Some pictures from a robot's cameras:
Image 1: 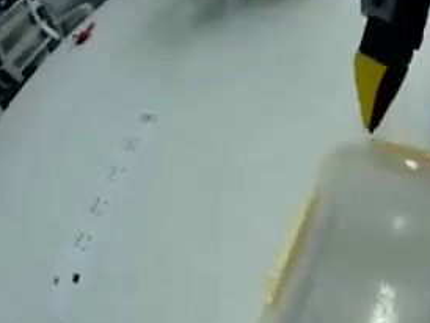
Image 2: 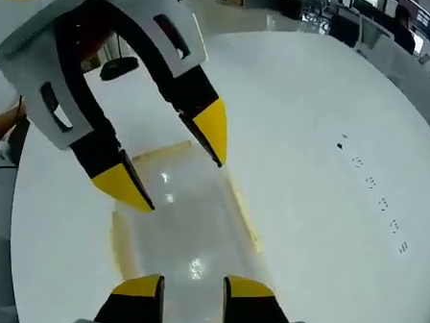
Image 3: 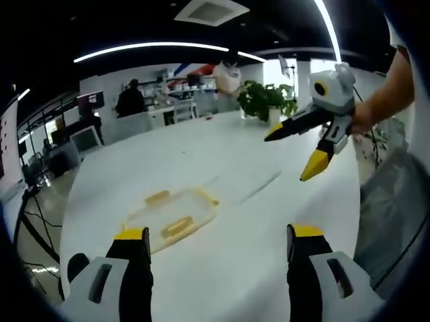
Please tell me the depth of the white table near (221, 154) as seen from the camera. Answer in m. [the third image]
0.495

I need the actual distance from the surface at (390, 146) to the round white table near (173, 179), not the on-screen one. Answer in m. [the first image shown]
0.210

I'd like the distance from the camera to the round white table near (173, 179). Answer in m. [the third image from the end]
0.337

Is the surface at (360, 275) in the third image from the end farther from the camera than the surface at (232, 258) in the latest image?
yep

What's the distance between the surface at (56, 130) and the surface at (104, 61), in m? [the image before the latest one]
2.070

